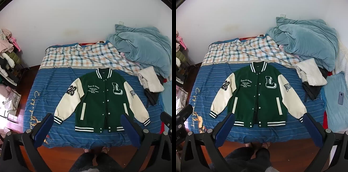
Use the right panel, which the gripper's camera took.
The camera is separated from the surface at column 240, row 32 by 108.2 cm.
From the camera's viewpoint, the farther of the dark garment at column 311, row 91 and the surface at column 282, row 69 is the surface at column 282, row 69.
For the surface at column 302, row 34 versus the surface at column 221, row 38, closer to the camera is the surface at column 302, row 34.
